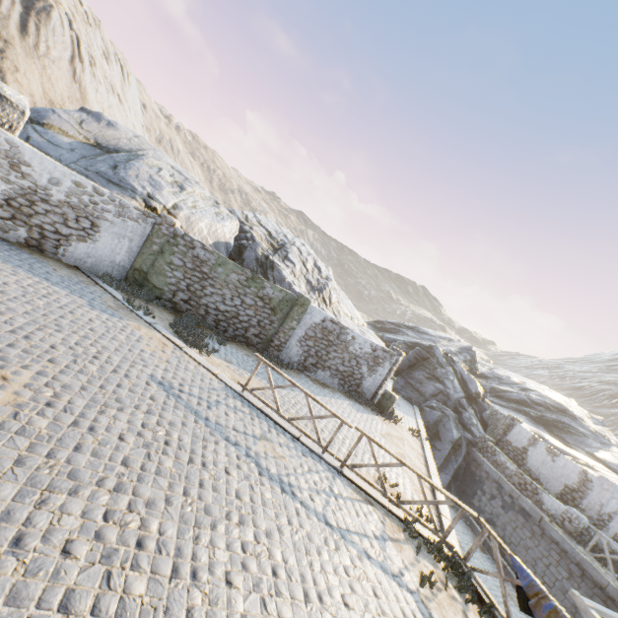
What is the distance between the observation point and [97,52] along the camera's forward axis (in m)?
38.2

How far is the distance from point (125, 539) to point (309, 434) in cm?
543

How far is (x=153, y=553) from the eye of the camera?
4014 mm

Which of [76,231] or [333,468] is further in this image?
[76,231]

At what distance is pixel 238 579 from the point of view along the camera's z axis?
170 inches

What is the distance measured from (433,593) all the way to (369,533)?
1485 mm

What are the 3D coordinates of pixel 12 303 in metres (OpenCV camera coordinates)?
(-6.78, -0.14, 7.22)

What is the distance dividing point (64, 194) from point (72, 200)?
0.26 m

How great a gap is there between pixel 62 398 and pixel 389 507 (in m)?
7.72

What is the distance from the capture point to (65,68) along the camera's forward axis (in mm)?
29024

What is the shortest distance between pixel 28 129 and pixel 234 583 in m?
16.4

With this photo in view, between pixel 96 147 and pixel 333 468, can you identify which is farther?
pixel 96 147

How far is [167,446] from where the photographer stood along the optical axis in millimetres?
5813

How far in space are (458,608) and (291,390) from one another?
7.35m

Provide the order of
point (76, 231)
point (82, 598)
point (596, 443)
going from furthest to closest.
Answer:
1. point (596, 443)
2. point (76, 231)
3. point (82, 598)

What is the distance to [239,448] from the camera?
22.8ft

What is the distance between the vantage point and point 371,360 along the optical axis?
15812 mm

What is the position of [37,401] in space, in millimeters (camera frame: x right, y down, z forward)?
(-4408, 1507, 5143)

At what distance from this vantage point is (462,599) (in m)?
6.50

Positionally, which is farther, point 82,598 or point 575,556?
point 575,556

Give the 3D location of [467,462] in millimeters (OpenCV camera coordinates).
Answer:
(10407, 10085, 20719)

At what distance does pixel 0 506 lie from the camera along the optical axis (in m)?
3.57

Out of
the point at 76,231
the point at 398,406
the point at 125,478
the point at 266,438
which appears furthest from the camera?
the point at 398,406
